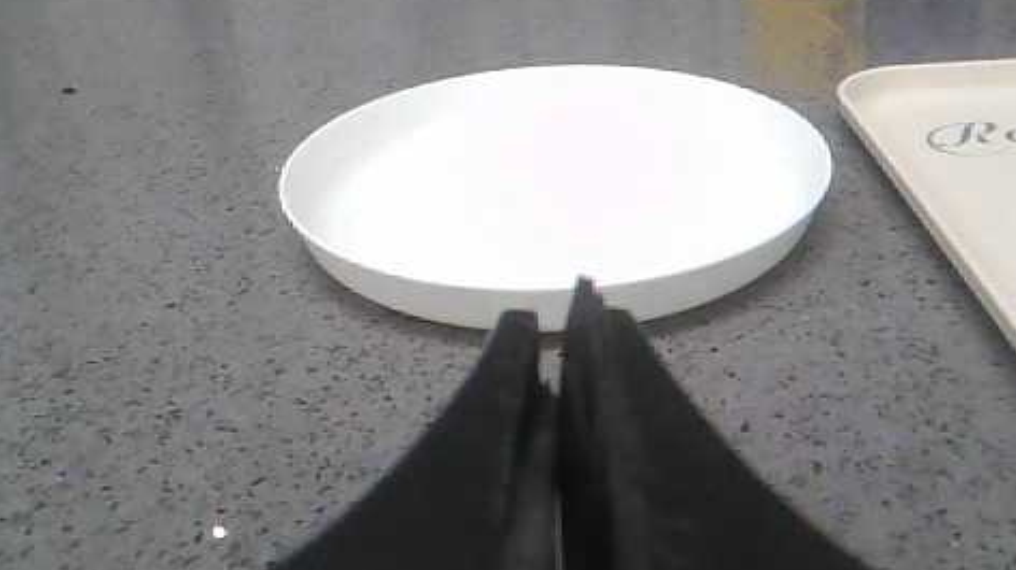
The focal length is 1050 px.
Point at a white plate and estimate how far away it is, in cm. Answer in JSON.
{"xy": [466, 196], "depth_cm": 37.8}
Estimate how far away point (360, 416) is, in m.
0.261
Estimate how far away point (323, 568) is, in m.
0.064
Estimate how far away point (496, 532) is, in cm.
7.0
